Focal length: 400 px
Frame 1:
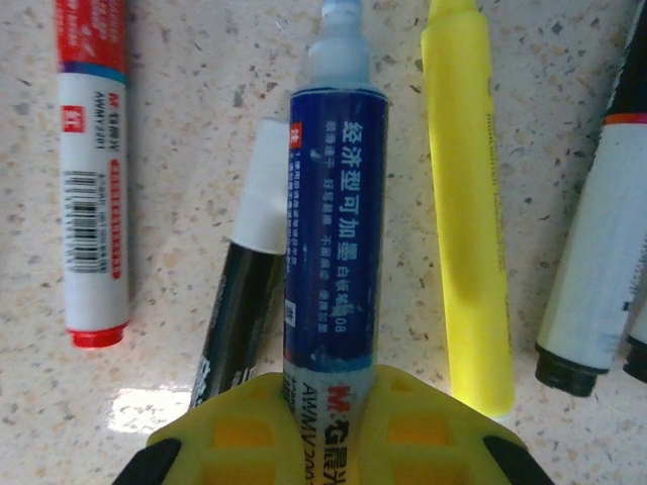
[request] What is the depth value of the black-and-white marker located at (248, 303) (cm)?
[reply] 9.8
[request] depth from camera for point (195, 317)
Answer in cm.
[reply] 11.5
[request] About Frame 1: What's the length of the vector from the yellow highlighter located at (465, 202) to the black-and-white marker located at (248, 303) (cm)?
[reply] 5.7
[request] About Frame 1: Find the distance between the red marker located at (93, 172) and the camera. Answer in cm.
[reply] 9.6
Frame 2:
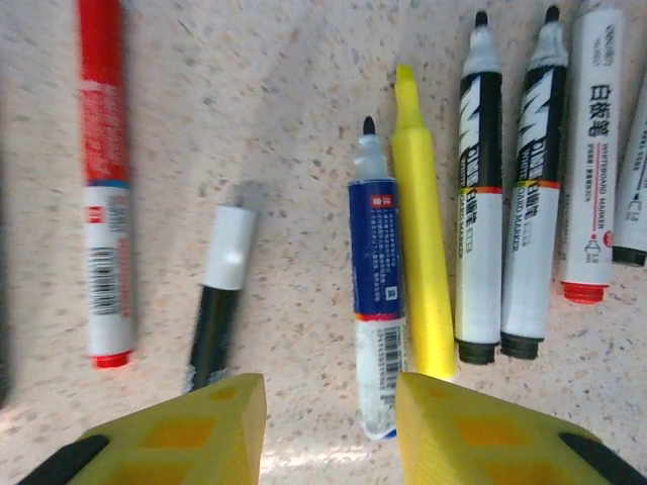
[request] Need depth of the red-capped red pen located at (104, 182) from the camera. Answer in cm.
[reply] 14.7
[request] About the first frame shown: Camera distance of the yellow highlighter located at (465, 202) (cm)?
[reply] 9.2
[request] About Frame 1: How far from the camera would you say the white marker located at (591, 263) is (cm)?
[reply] 8.5
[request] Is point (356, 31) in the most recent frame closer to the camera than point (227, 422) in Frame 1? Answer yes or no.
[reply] no
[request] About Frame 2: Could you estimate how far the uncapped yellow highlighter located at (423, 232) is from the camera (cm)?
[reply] 14.4
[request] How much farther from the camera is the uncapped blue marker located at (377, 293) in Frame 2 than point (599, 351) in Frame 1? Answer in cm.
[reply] 5.6
